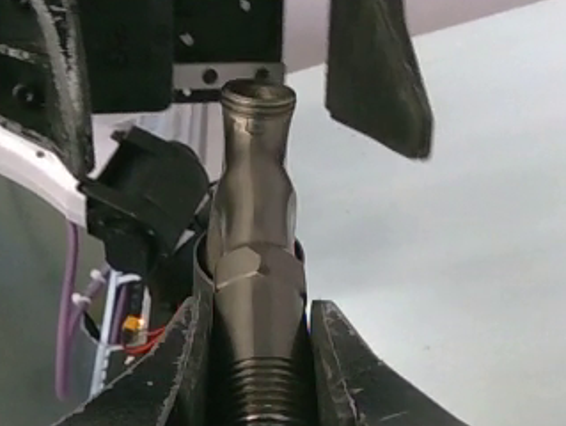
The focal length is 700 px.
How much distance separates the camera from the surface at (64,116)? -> Roughly 17.7 cm from the viewpoint.
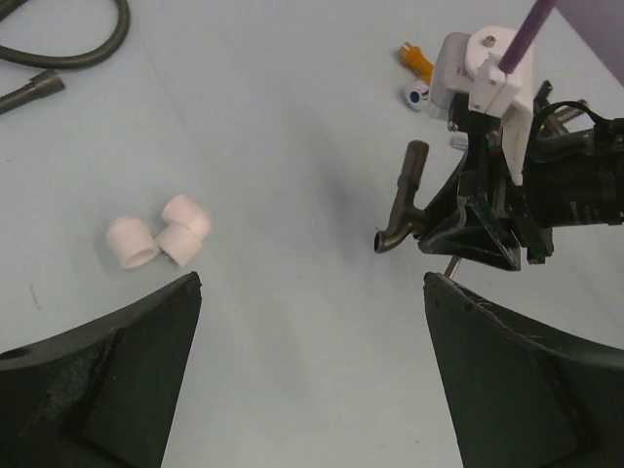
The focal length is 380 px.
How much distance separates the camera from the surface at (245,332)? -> Roughly 35.5 cm from the viewpoint.
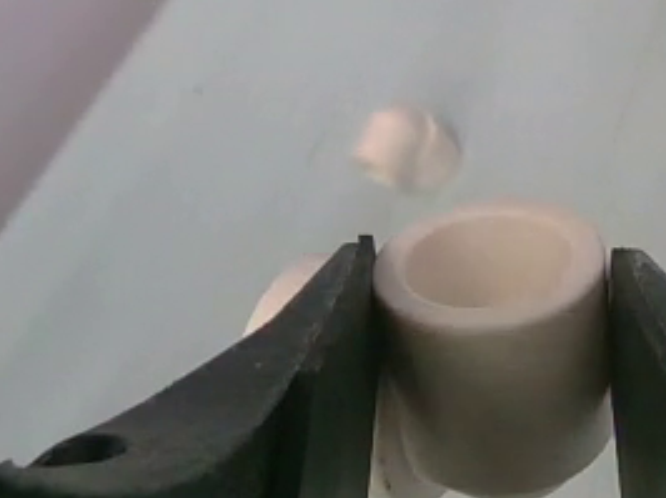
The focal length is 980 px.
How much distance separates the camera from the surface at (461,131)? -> Roughly 57.5 cm from the viewpoint.
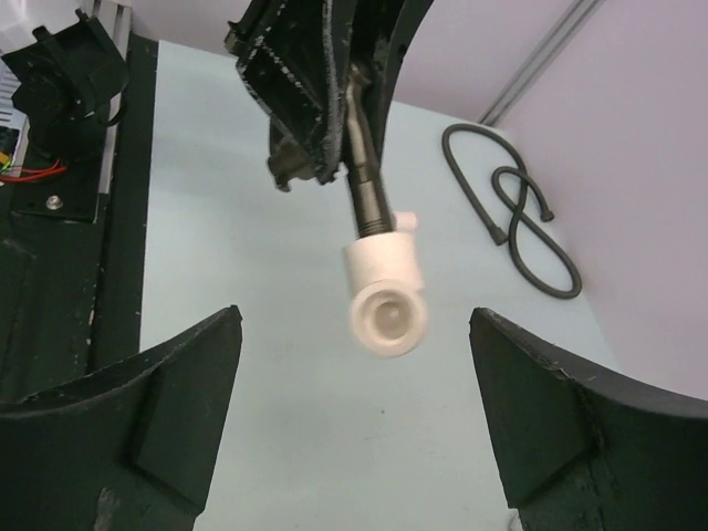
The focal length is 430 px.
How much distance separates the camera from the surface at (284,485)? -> Roughly 39.7 cm from the viewpoint.
